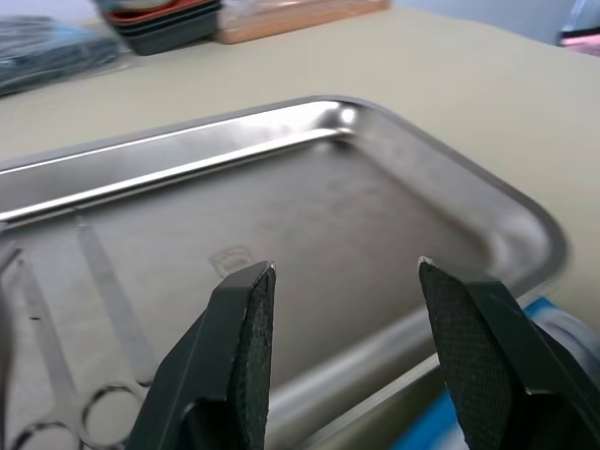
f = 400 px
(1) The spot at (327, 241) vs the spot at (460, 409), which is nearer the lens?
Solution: the spot at (460, 409)
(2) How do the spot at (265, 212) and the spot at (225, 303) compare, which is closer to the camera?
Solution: the spot at (225, 303)
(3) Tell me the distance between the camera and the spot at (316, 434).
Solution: 12.7 cm
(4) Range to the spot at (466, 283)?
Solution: 7.6 cm
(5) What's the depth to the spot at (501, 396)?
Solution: 6.2 cm
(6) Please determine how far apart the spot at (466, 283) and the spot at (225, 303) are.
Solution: 4.6 cm
